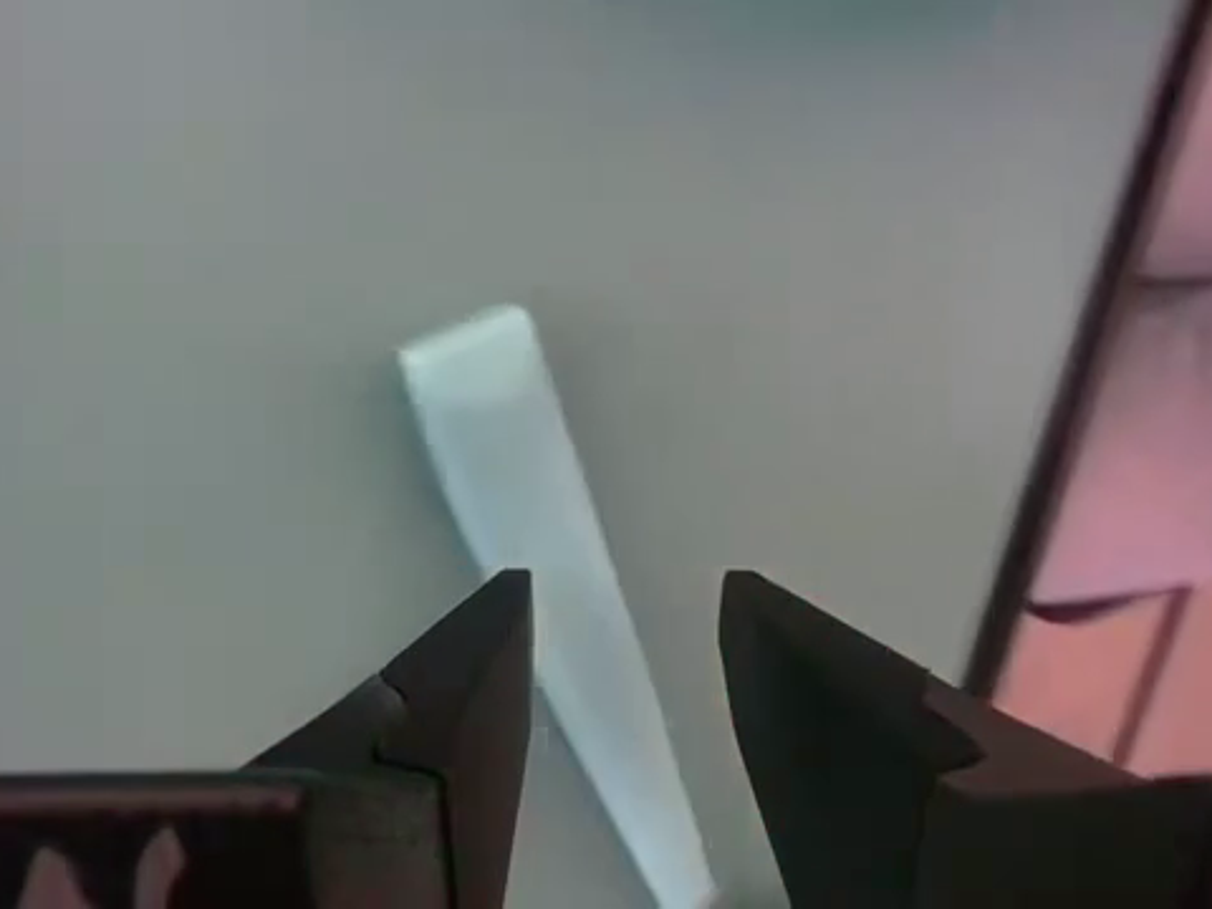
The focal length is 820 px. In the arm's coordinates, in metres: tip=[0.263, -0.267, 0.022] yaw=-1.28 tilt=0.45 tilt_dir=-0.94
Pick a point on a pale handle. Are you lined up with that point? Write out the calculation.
Pale handle: at (534, 544)
Going straight down, the gripper lands at: (557, 554)
Gap right in the picture ~ -0.004 m
Gap up in the picture ~ 0.002 m
Picture right, in the arm's axes = (cos(yaw), sin(yaw)) = (cos(-1.28), sin(-1.28)) = (0.287, -0.958)
Picture up, in the arm's axes = (-sin(yaw), cos(yaw)) = (0.958, 0.287)
Move = gap right * picture right + gap up * picture up = -0.004 * (0.287, -0.958) + 0.002 * (0.958, 0.287) = (0.001, 0.004) m
Goal = tip + move = (0.263, -0.267) + (0.001, 0.004) = (0.264, -0.263) m
Distance to move = sqrt(0.001**2 + 0.004**2) = 0.004 m
Lined up (within 0.02 m)? 0.004 < 0.02, so yes
